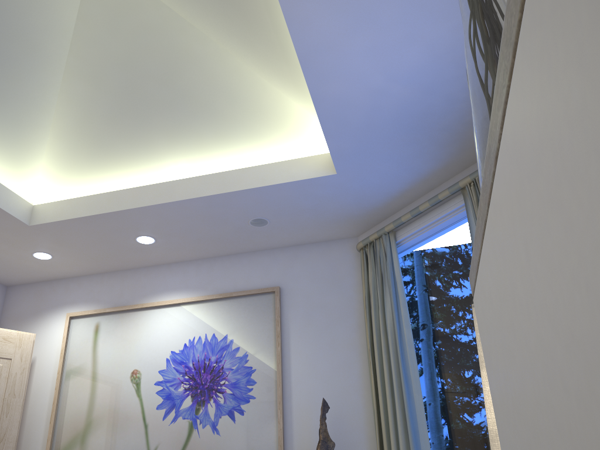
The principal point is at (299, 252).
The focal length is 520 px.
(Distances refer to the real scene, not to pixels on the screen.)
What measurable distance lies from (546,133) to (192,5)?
2.72 metres

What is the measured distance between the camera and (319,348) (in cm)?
339

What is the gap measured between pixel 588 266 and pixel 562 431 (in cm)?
12

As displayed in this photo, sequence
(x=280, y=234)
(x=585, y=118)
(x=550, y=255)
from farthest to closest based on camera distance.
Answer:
(x=280, y=234) > (x=550, y=255) > (x=585, y=118)

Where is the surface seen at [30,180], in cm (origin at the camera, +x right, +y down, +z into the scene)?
(-175, -47, 336)

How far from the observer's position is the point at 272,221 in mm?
3374

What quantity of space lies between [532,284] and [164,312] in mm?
3664

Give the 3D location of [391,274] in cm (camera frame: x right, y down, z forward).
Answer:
(56, 13, 316)

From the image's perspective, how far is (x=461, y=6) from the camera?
549mm

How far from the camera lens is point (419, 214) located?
10.1 ft

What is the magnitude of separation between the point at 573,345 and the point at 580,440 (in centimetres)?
5

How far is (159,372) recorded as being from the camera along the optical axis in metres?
3.58

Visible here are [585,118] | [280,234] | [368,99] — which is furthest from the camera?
[280,234]

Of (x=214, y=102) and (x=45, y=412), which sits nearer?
(x=214, y=102)

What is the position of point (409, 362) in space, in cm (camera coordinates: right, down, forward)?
(62, 62, 293)

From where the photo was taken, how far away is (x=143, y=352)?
3.67 m

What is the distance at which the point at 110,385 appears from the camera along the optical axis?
3.63 meters

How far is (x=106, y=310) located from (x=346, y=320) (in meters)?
1.81

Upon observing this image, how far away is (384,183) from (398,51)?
39.7 inches

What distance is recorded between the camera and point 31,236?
3.44m

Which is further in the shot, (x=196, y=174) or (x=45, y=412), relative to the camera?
(x=45, y=412)

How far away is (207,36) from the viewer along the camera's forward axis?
2.78m
